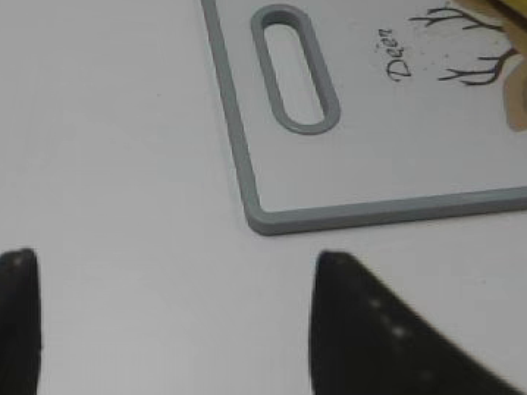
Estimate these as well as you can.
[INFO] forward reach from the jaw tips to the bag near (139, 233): not in view
[INFO] board visible: yes
